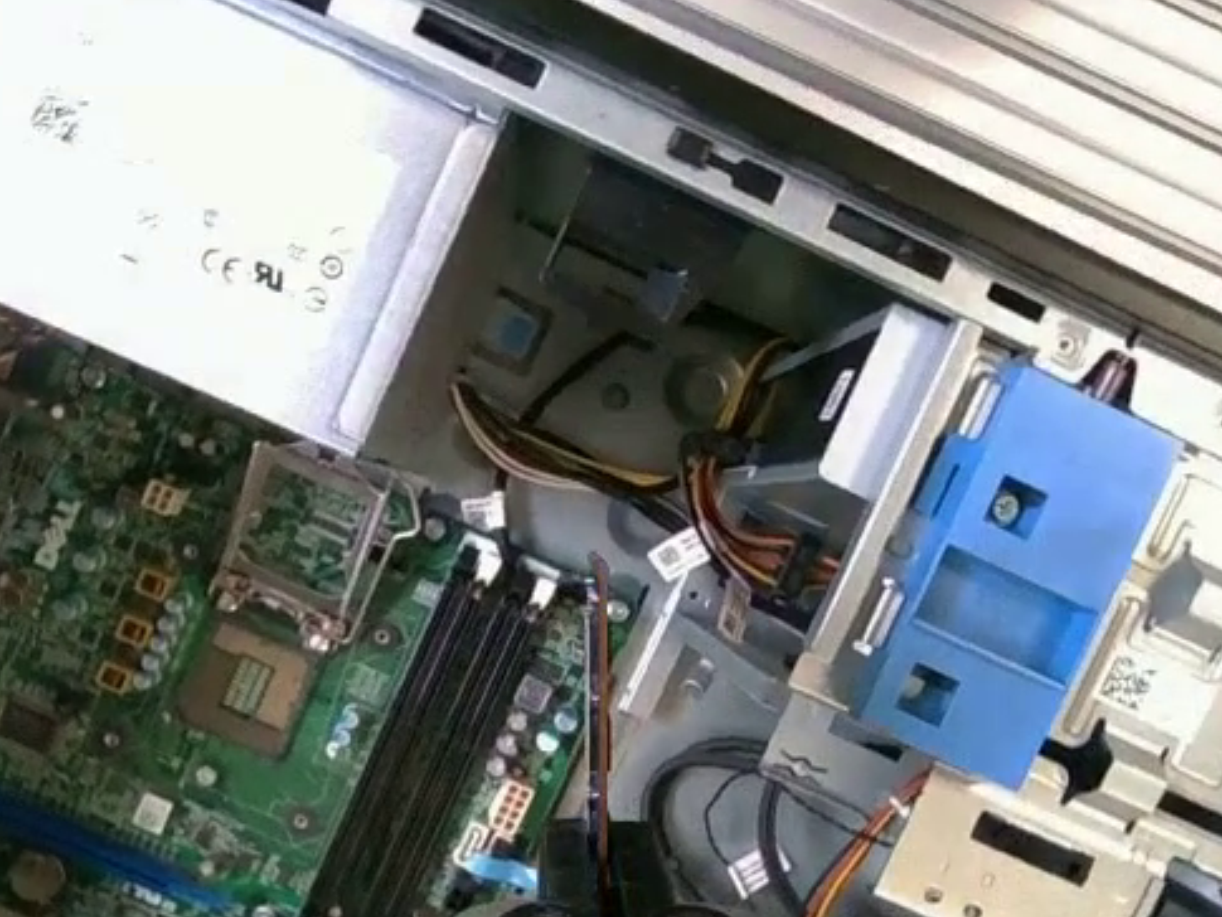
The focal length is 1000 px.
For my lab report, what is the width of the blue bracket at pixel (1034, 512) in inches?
1.7 inches

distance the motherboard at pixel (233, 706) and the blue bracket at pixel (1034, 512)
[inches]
10.7 inches

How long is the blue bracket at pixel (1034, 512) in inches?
3.2 inches

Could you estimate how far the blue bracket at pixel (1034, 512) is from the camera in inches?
8.3 inches

